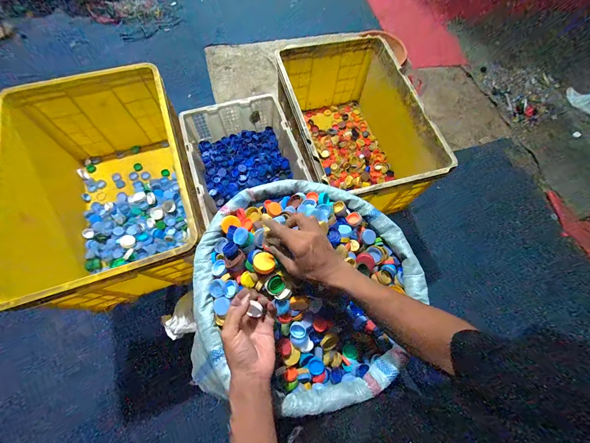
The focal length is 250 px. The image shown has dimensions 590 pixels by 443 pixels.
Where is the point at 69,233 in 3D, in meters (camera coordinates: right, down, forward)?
(-0.742, 0.040, 0.834)

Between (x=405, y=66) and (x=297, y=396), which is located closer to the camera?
(x=297, y=396)

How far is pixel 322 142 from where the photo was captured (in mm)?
1079

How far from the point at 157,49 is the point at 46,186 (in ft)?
5.883

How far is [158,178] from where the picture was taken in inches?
36.56

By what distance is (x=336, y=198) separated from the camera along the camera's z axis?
1.851 ft

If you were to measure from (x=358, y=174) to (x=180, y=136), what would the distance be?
663mm

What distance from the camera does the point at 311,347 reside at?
498 millimetres

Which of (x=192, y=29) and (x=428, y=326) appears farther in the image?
(x=192, y=29)

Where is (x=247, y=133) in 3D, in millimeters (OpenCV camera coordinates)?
(-193, -356, 1023)

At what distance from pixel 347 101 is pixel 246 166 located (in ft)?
2.013

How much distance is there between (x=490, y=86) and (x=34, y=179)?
2.877m

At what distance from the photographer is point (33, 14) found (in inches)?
70.23

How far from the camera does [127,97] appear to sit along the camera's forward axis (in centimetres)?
82.7

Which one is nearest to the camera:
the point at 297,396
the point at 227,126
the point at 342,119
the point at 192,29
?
the point at 297,396

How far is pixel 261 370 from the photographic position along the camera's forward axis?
0.348 meters

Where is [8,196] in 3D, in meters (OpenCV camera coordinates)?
(-0.794, -0.070, 0.703)

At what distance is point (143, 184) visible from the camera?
2.984 feet

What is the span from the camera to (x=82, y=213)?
86.9 centimetres

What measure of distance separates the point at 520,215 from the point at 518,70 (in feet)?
6.109

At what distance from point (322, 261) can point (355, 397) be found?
239 millimetres

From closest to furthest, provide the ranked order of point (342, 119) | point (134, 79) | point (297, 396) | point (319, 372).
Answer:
point (297, 396)
point (319, 372)
point (134, 79)
point (342, 119)

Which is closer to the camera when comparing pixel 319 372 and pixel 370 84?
pixel 319 372
